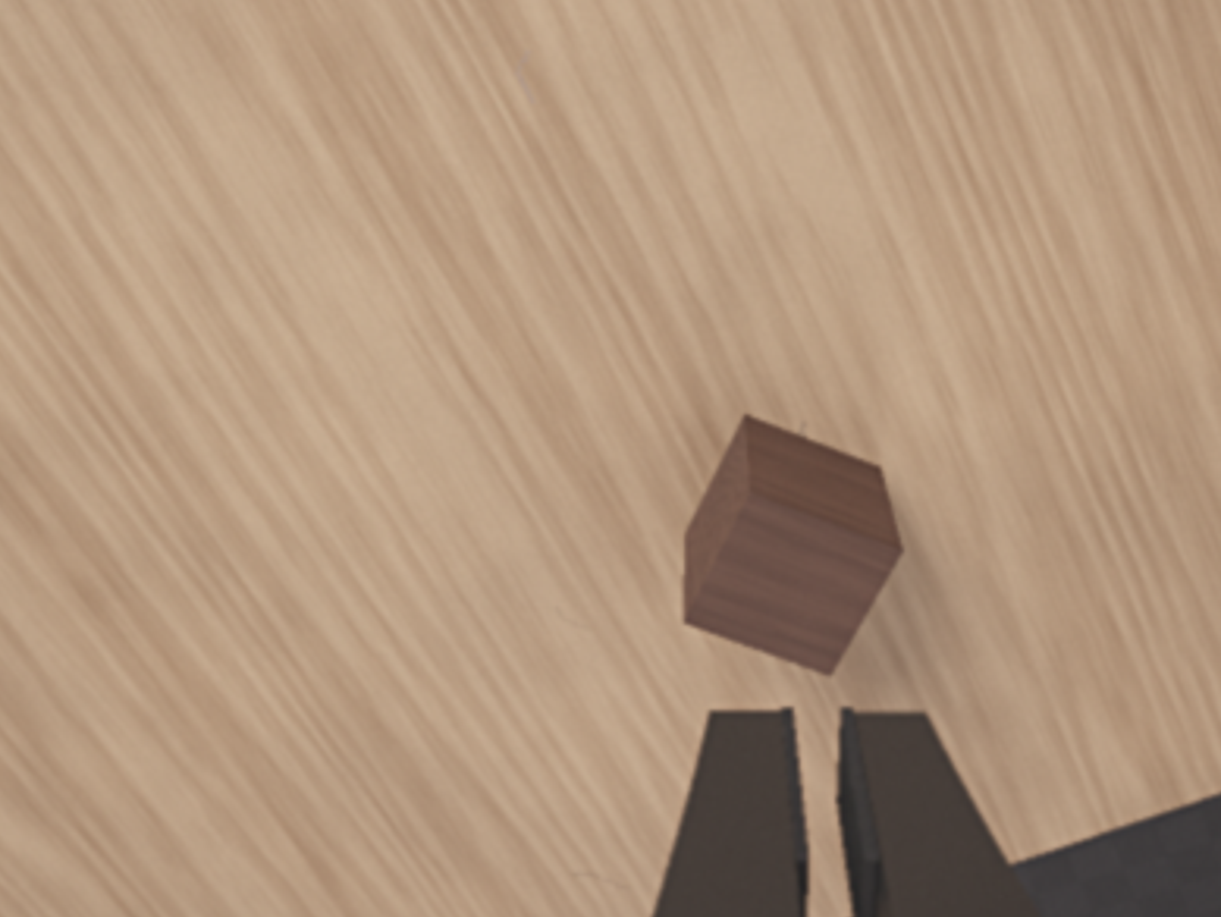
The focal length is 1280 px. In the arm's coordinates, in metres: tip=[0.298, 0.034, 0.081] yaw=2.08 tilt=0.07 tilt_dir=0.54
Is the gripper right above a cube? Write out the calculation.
Cube: at (789, 548)
Where the gripper would land: (762, 313)
Error right in the image: about 0.004 m
Error up in the image: about -0.026 m
Image right, in the arm's axes = (cos(yaw), sin(yaw)) = (cos(2.08), sin(2.08)) = (-0.487, 0.873)
Image up, in the arm's axes = (-sin(yaw), cos(yaw)) = (-0.873, -0.487)
Move = error right * image right + error up * image up = 0.004 * (-0.487, 0.873) + (-0.026) * (-0.873, -0.487) = (0.021, 0.016) m
New position = tip + move = (0.298, 0.034) + (0.021, 0.016) = (0.319, 0.050) m
Length of the move = sqrt(0.021^2 + 0.016^2) = 0.026 m
Lined up (within 0.02 m)? 0.026 >= 0.02, so no
